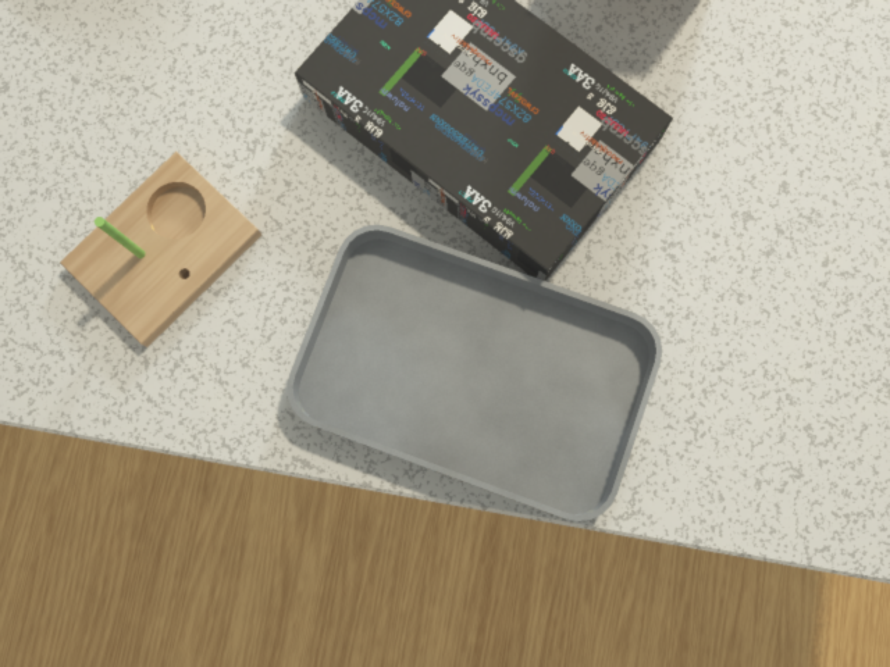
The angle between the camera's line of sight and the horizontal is 80 degrees.
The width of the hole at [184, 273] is 0.6 centimeters.
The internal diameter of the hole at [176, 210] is 3.2 centimeters.
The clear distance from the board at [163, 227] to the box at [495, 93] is 7.2 centimeters.
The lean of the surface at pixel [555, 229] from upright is 90 degrees.
